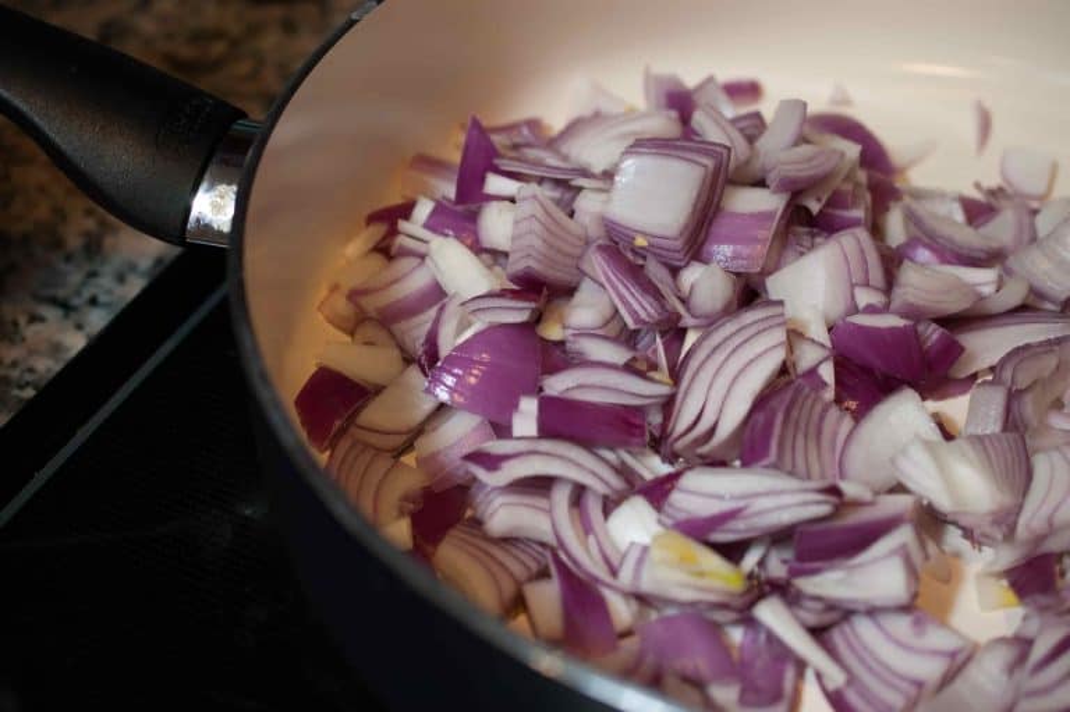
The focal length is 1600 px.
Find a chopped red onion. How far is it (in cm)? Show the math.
Pixel: (743, 503)
Endpoints: (662, 509), (838, 498)
Apparent span = √((838 - 662)² + (509 - 498)²) = 176 px
True span ≈ 3.4 cm
Distance = focal length × true span / apparent span = 1600 × 3.4 / 176 = 30.9 cm
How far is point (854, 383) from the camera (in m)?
0.344
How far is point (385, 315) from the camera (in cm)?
35.9
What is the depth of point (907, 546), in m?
0.302
